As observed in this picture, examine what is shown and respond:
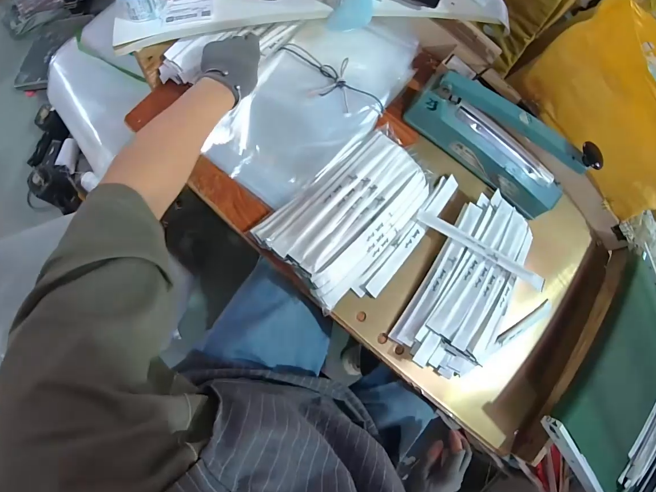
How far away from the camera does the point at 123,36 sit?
1.176 ft

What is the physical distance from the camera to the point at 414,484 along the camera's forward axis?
1.354 ft

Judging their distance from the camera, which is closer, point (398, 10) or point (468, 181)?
point (398, 10)

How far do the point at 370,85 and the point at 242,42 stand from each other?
8.29 inches

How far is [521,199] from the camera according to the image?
1.771 ft

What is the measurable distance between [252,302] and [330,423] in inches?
9.50

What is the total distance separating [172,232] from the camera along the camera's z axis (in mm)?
965

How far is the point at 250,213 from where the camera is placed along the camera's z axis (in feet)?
1.598

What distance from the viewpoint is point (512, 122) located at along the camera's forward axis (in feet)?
1.475

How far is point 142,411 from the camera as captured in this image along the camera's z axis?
145 millimetres

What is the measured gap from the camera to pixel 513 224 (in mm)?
507

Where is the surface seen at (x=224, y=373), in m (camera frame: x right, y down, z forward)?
(-0.136, 0.176, 0.441)

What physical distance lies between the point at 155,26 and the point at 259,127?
0.220 meters

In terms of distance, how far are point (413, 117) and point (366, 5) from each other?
194 mm

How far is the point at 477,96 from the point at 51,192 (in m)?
0.850

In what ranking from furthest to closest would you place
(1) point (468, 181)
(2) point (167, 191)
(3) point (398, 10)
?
1. (1) point (468, 181)
2. (3) point (398, 10)
3. (2) point (167, 191)

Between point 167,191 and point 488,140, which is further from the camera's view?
point 488,140

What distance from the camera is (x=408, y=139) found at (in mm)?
550

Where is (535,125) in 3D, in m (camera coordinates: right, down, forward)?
(0.315, -0.168, 0.430)

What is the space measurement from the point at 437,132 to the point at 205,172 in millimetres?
370

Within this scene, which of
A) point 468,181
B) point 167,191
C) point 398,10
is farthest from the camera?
point 468,181

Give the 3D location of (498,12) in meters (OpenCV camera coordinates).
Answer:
(0.342, -0.422, 0.493)
